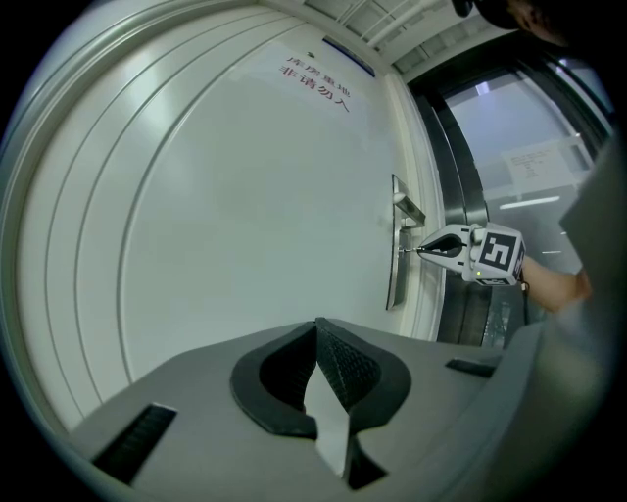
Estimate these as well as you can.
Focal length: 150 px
Input: Of the two, the surface at (323,302) and the surface at (210,153), which one is farther back?
Output: The surface at (323,302)
Input: what depth is the lock plate at (395,265) at
Output: 30.7 centimeters
Input: Estimate the real-world distance between the lock plate at (395,265) and the surface at (315,200).
Output: 22.9 centimeters
